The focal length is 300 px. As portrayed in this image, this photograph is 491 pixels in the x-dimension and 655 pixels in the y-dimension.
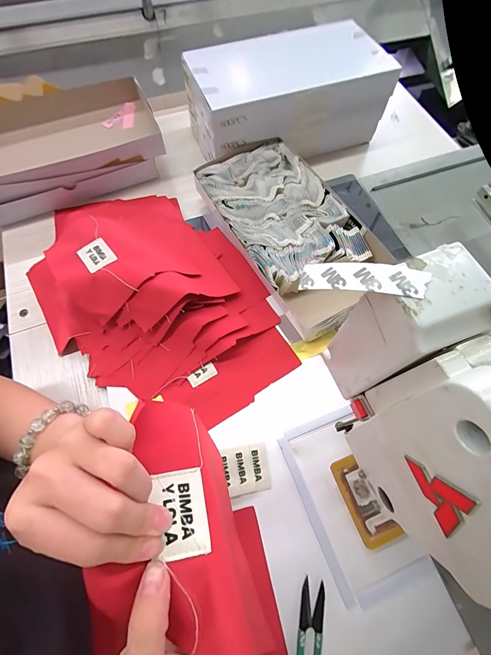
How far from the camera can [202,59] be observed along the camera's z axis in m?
0.49

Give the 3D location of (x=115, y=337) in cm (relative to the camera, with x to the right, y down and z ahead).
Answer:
(-16.1, 1.2, 37.4)

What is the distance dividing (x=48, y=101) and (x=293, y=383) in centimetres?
61.7

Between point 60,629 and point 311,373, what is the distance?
1.019 ft

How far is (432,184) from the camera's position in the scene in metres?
0.53

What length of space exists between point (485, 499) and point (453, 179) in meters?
0.58

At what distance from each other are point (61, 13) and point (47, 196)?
69.2 centimetres

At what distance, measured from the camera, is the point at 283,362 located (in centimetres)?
38.1

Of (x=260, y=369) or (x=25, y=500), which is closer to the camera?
(x=25, y=500)

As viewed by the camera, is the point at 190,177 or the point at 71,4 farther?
the point at 71,4

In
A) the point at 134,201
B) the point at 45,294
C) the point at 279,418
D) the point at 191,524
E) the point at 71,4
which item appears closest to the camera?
the point at 191,524

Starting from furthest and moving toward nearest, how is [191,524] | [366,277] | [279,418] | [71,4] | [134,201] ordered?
[71,4] → [134,201] → [279,418] → [191,524] → [366,277]

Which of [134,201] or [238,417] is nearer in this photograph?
[238,417]

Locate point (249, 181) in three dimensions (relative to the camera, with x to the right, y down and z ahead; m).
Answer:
(0.006, -0.222, 0.463)

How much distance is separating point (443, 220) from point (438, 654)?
1.745 feet

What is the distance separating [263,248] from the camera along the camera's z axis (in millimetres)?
410

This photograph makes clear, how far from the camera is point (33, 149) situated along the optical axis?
515 millimetres

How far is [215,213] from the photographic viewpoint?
1.604ft

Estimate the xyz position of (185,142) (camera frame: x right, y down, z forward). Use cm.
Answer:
(-11.3, -34.9, 57.2)

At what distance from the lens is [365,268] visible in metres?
0.15

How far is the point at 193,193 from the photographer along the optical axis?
522 millimetres

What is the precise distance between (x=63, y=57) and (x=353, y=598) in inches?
47.76

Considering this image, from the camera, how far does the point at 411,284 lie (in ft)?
0.46
